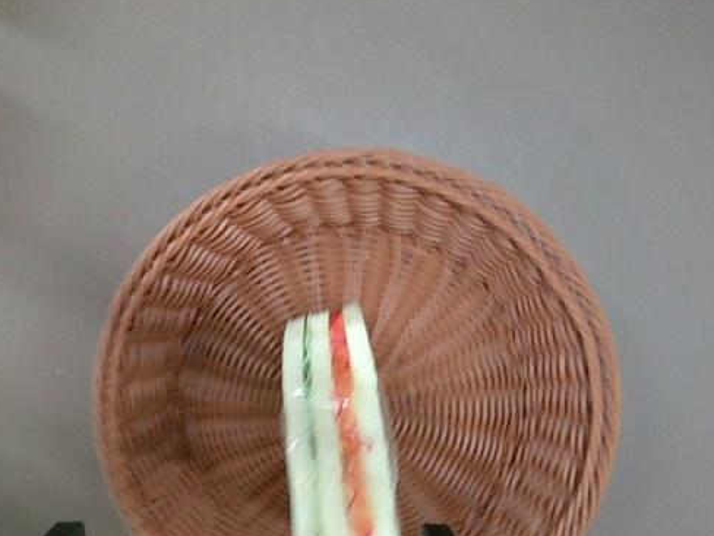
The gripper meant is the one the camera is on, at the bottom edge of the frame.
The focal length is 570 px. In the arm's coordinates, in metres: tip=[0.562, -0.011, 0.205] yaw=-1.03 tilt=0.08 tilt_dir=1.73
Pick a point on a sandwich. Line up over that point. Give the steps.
Sandwich: at (338, 453)
Going straight down, the gripper lands at: (295, 415)
Offset right in the image: about 0.023 m
Offset up in the image: about -0.015 m
Image right, in the arm's axes = (cos(yaw), sin(yaw)) = (cos(-1.03), sin(-1.03)) = (0.515, -0.857)
Image up, in the arm's axes = (-sin(yaw), cos(yaw)) = (0.857, 0.515)
Move = offset right * image right + offset up * image up = 0.023 * (0.515, -0.857) + (-0.015) * (0.857, 0.515) = (-0.001, -0.027) m
Goal = tip + move = (0.562, -0.011) + (-0.001, -0.027) = (0.561, -0.038) m
Distance to move = sqrt((-0.001)^2 + (-0.027)^2) = 0.027 m
Already lined up (within 0.02 m)? 0.027 >= 0.02, so no
